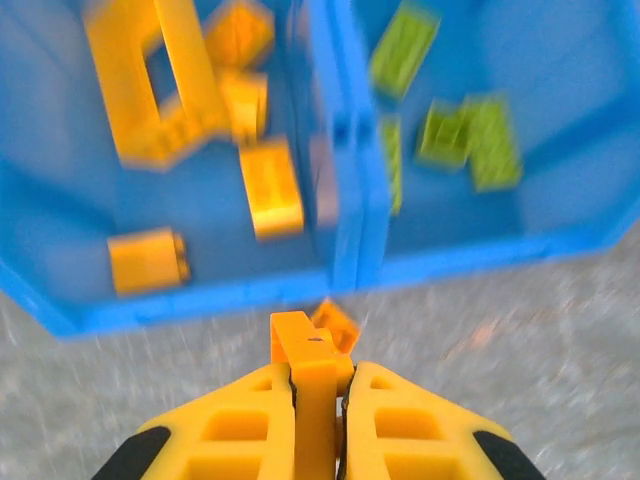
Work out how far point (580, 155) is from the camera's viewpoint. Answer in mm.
231
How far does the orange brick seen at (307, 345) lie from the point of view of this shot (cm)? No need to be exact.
9
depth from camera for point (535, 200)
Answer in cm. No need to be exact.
27
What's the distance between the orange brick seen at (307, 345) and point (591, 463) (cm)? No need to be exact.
28
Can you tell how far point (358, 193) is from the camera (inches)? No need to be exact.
6
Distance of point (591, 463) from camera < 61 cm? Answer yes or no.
Yes
